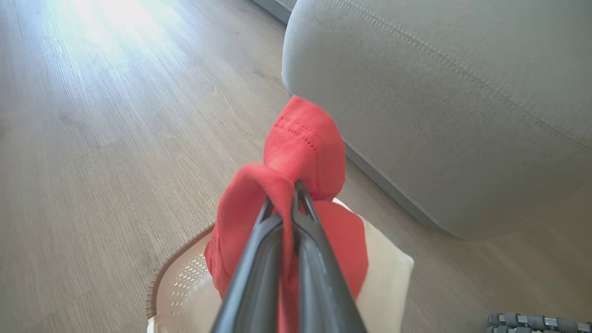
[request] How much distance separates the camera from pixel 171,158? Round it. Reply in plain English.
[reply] The depth of pixel 171,158 is 55 cm.
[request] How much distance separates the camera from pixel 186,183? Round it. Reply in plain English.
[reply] The depth of pixel 186,183 is 52 cm.
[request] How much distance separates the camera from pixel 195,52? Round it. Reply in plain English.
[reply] The depth of pixel 195,52 is 77 cm.
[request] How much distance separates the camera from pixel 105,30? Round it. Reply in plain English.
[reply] The depth of pixel 105,30 is 80 cm.
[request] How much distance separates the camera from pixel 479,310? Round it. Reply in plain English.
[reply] The depth of pixel 479,310 is 44 cm.
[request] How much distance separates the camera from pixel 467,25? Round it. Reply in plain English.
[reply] The depth of pixel 467,25 is 31 cm.
